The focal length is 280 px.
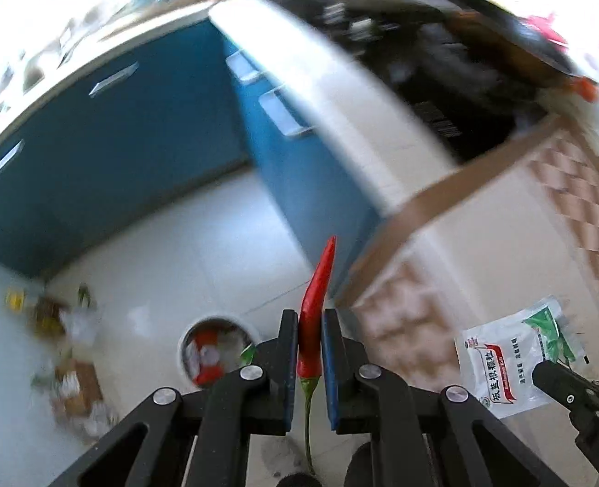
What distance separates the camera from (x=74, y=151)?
632mm

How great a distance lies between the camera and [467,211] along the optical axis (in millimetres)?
277

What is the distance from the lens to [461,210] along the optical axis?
0.28 metres

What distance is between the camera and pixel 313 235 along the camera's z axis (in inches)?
28.53

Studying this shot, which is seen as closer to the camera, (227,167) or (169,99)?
(169,99)

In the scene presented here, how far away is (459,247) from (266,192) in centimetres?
100.0

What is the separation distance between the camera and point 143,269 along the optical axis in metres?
1.05

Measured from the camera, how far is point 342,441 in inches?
31.81

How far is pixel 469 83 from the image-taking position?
329 mm

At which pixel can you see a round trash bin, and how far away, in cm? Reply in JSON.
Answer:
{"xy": [218, 352], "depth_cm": 75.5}

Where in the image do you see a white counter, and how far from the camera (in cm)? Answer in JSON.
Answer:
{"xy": [351, 124], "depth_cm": 32.7}

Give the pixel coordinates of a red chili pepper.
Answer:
(317, 295)

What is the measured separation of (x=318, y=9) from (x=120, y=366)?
4.469 ft

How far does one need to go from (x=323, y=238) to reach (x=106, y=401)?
3.501ft

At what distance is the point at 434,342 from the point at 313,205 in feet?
1.29

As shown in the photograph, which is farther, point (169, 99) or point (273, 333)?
point (273, 333)

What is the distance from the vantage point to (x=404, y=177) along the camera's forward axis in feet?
0.97

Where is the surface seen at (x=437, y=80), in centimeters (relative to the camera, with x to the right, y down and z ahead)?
(22.9, -27.2, 36.9)

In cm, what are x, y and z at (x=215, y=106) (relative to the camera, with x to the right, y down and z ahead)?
(-28.5, -45.6, 82.8)

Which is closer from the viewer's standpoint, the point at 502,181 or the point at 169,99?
the point at 502,181
